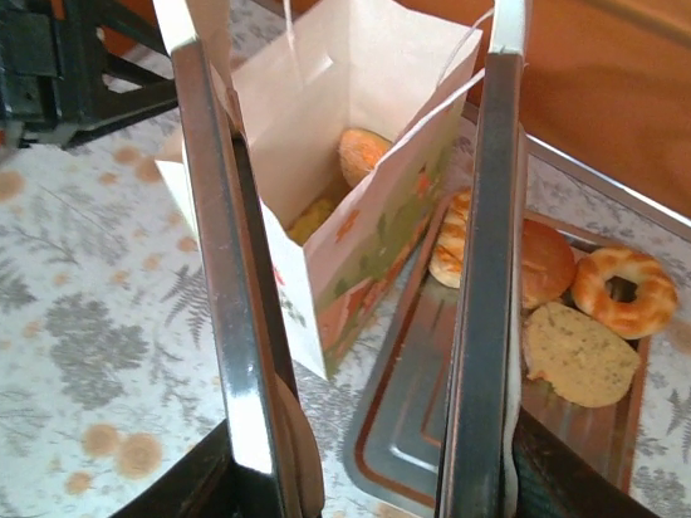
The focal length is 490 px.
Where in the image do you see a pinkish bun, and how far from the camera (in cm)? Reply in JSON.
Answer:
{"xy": [363, 152], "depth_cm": 46.9}

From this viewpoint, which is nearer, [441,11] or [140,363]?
[140,363]

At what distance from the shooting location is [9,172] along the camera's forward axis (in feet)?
1.96

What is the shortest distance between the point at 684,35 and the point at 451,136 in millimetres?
272

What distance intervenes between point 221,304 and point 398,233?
35.4cm

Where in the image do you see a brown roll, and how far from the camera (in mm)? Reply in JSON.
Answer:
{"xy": [545, 263], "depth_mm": 496}

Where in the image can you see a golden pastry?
[314,214]

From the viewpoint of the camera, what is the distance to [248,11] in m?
0.73

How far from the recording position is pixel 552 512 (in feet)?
0.23

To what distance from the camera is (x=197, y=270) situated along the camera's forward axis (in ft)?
1.78

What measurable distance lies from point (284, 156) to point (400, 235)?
4.73 inches

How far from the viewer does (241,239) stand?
8.6 cm

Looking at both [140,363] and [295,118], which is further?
[140,363]

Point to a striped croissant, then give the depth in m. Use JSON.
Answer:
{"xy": [450, 243], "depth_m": 0.510}

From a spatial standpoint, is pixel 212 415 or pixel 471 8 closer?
pixel 212 415

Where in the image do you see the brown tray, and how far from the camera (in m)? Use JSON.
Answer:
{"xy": [426, 428], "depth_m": 0.469}

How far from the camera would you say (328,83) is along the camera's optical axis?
40.4 cm

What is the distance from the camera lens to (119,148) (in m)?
0.61

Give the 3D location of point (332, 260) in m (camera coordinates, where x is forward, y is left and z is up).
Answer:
(0.304, 0.008, -0.001)

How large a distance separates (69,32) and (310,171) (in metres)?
0.27

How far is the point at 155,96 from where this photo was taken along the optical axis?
0.846ft

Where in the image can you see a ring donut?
[623, 291]

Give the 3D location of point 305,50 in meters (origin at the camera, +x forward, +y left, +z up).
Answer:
(0.359, 0.029, 0.153)
